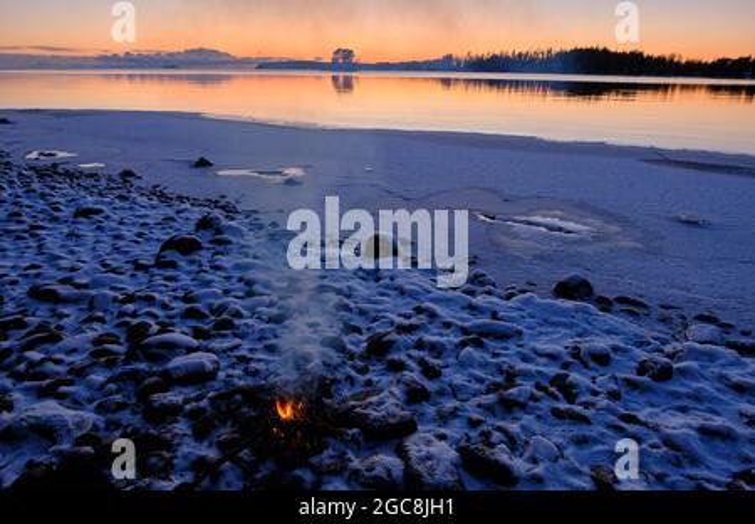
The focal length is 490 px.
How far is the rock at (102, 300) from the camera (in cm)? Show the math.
Opposite edges: (89, 301), (112, 301)
True size ≈ 19.6 cm
Size in pixels = 112 - 89 = 23 px
Distance = focal length × true size / size in pixels = 490 × 19.6 / 23 = 417.6 cm
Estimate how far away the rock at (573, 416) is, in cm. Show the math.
Opposite edges: (550, 410), (590, 419)
True size ≈ 25.8 cm
Size in pixels = √((590 - 550)² + (419 - 410)²) = 41 px
Distance = focal length × true size / size in pixels = 490 × 25.8 / 41 = 308.3 cm
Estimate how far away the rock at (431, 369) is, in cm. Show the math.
Opposite edges: (417, 361), (441, 375)
True size ≈ 20.1 cm
Size in pixels = √((441 - 417)² + (375 - 361)²) = 28 px
Distance = focal length × true size / size in pixels = 490 × 20.1 / 28 = 351.8 cm
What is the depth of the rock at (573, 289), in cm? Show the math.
Opposite edges: (552, 289), (594, 290)
True size ≈ 41.4 cm
Size in pixels = √((594 - 552)² + (290 - 289)²) = 42 px
Distance = focal length × true size / size in pixels = 490 × 41.4 / 42 = 483.0 cm
